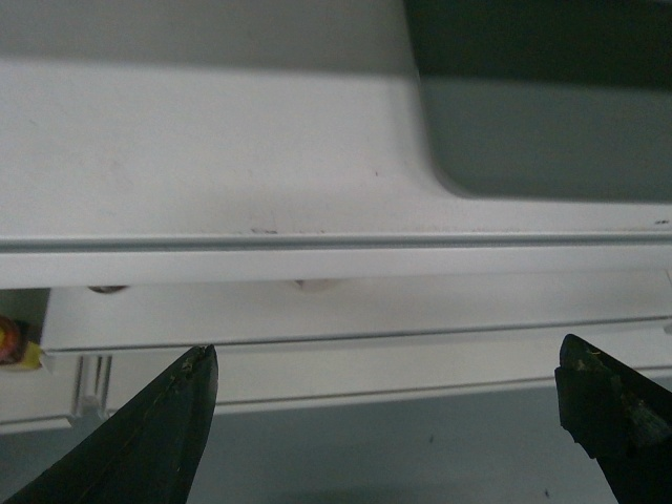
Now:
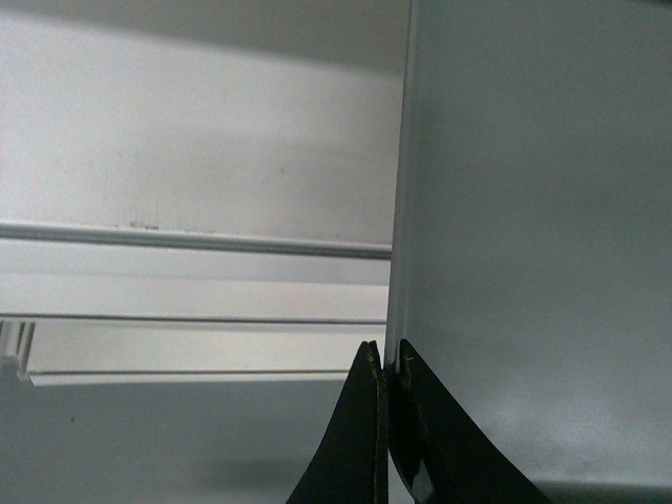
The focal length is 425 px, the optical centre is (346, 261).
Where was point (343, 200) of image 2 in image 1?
[433, 194]
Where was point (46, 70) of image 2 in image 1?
[167, 111]
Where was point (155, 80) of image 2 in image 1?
[256, 109]
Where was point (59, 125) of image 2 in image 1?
[183, 154]
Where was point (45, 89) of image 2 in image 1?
[168, 126]
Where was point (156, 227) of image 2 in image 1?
[275, 231]
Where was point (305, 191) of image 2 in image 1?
[398, 190]
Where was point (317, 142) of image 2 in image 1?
[401, 147]
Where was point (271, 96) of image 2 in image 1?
[355, 112]
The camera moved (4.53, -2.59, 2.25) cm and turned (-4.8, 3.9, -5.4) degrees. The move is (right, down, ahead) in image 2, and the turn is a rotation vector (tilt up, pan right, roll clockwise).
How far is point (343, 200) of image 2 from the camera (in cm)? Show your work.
In image 1: (433, 194)
Lens distortion: small
With the camera's turn undone = (433, 194) rotated by (4.8, -3.9, 5.4) degrees = (412, 165)
Parallax in x = 412 − 343 = 69 px
Pixels from centre = 412 − 346 = 66 px
Depth = (focal length × move right − pixels from centre × move ahead) ÷ parallax = (425 × 4.53 − 66 × 2.25) ÷ 69 = (1925.25 − 148.5) ÷ 69 = 1776.75 ÷ 69 = 25.8 cm
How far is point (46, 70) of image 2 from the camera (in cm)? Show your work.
In image 1: (167, 111)
Lens distortion: small
With the camera's turn undone = (167, 111) rotated by (4.8, -3.9, 5.4) degrees = (142, 45)
Parallax in x = 142 − 46 = 96 px
Pixels from centre = 142 − 346 = -204 px
Depth = (focal length × move right − pixels from centre × move ahead) ÷ parallax = (425 × 4.53 − (-204) × 2.25) ÷ 96 = (1925.25 − (-459)) ÷ 96 = 2384.25 ÷ 96 = 24.8 cm
